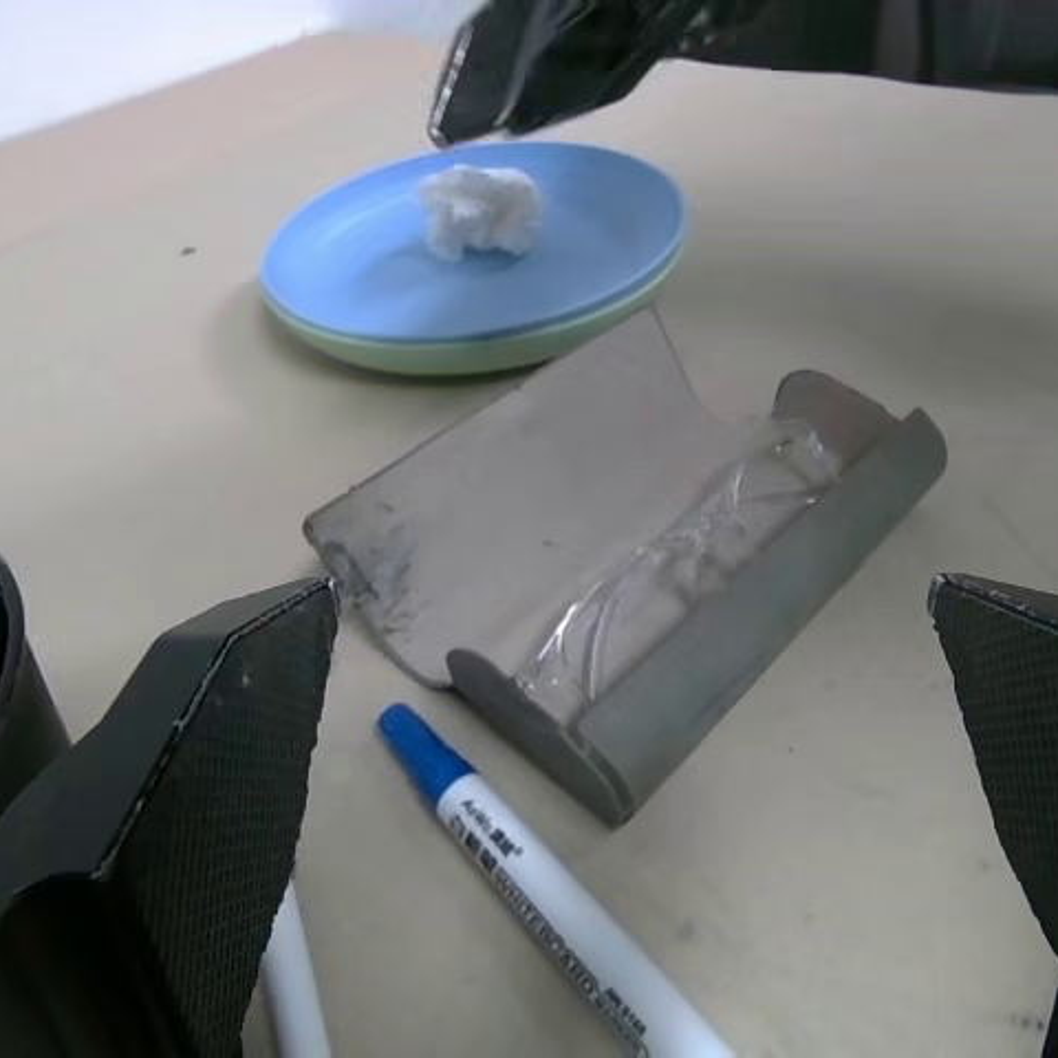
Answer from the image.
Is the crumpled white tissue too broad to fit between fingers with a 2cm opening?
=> Yes
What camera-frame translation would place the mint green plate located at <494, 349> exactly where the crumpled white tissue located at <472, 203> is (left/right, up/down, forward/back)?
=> 1.4cm to the left, 7.9cm up, 6.1cm forward
